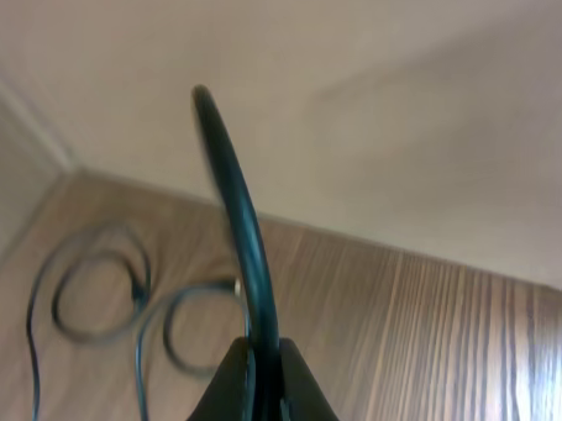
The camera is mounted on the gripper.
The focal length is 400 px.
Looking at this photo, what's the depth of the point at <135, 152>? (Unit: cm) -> 48.3
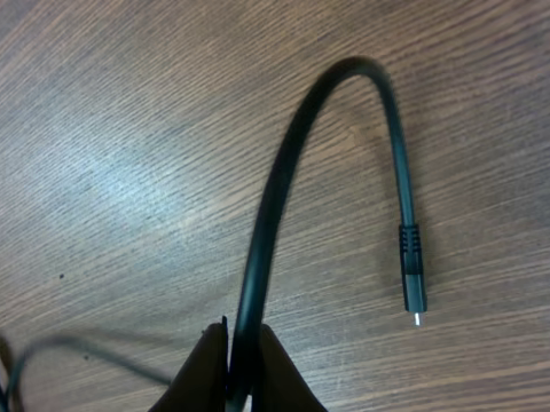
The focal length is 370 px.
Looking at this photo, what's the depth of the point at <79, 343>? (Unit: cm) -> 24.7
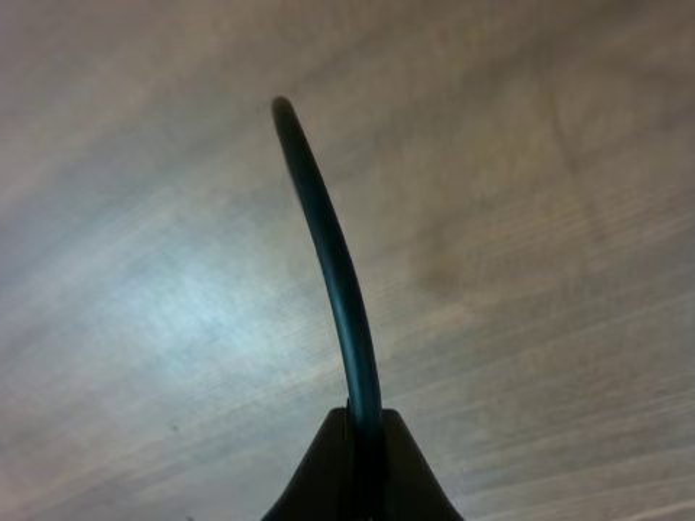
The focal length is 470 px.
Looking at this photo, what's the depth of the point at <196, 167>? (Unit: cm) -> 29.0
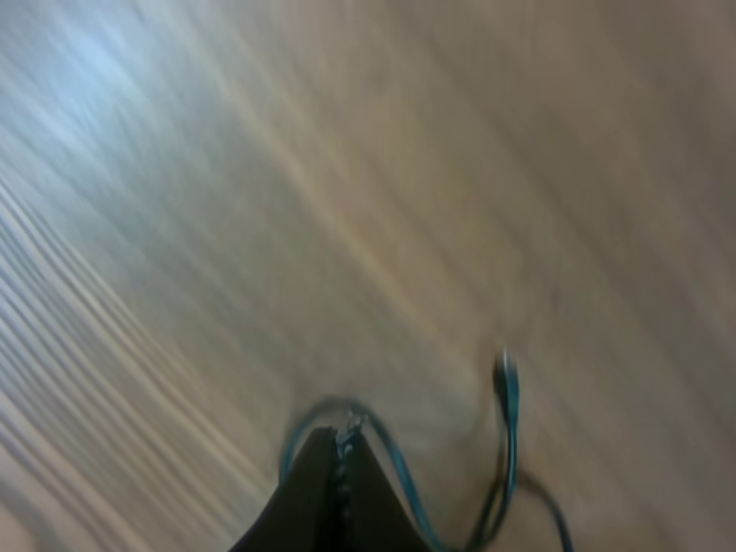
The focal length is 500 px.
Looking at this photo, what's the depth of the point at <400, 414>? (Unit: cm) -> 34.1
